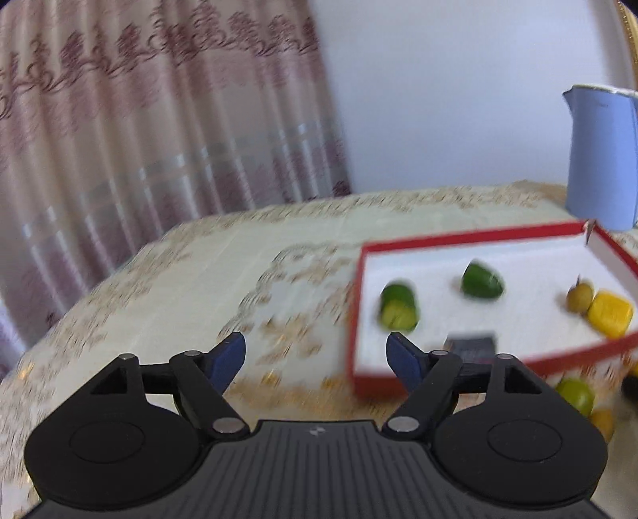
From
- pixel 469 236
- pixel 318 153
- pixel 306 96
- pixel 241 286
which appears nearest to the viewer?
pixel 469 236

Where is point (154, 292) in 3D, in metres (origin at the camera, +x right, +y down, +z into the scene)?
(-0.256, 0.043, 0.422)

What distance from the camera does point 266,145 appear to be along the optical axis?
3.368ft

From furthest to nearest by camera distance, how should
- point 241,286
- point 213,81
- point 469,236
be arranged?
point 213,81 > point 241,286 > point 469,236

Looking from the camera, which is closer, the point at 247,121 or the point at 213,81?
the point at 213,81

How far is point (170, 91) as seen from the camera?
0.714 m

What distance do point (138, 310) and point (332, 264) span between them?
0.291m

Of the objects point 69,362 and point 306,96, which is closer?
point 69,362

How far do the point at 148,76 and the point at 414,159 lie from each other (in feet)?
3.431

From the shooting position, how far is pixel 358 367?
227 mm

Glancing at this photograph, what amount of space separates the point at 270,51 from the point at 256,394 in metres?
1.239

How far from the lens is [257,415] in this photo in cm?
20.3

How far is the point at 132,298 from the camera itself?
0.419 metres

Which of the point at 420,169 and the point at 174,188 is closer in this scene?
the point at 174,188

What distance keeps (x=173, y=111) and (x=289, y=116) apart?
1.682 feet

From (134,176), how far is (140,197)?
0.067m

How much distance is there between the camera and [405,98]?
1033 millimetres

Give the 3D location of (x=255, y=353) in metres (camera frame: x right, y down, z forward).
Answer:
(-0.057, 0.082, 0.268)

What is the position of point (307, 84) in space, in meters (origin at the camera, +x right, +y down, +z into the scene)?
(-0.042, -0.789, 1.130)

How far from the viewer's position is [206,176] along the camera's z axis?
3.073 ft

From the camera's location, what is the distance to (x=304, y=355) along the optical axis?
252 millimetres

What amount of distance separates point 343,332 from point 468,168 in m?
1.075

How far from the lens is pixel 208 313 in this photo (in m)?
0.343
